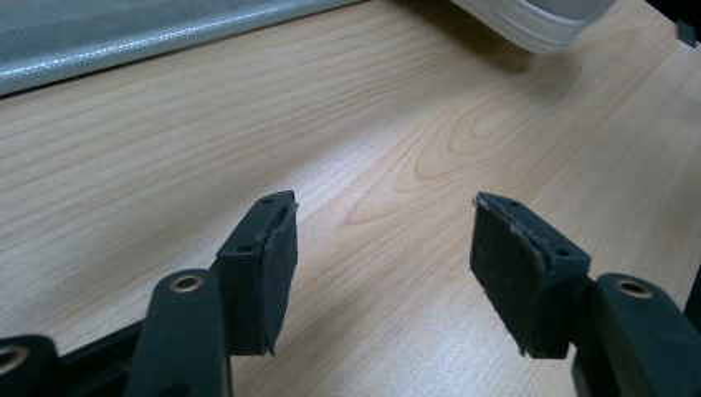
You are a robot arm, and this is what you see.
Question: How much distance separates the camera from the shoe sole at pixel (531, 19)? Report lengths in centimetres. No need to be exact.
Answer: 20 cm

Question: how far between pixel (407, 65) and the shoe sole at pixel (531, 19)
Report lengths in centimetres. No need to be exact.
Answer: 7 cm

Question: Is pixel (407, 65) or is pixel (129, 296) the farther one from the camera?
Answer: pixel (407, 65)

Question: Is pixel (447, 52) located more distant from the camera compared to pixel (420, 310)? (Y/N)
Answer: Y

